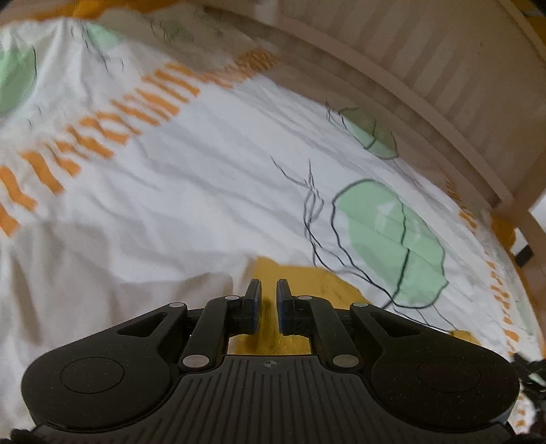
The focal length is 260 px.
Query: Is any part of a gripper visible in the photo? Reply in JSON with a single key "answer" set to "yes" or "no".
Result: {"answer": "yes"}
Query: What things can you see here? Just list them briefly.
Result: Black gripper, mustard-yellow cloth, white leaf-printed fabric
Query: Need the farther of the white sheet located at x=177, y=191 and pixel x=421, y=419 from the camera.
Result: the white sheet located at x=177, y=191
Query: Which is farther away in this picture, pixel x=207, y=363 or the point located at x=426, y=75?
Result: the point located at x=426, y=75
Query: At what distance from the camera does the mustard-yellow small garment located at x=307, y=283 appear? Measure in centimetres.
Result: 23 centimetres
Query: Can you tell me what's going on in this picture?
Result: A black gripper is positioned in front of a mustard-yellow piece of cloth lying on white fabric printed with green and orange leaf-like shapes.
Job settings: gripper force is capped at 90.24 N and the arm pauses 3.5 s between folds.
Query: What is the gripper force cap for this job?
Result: The gripper force is capped at 90.24 N.
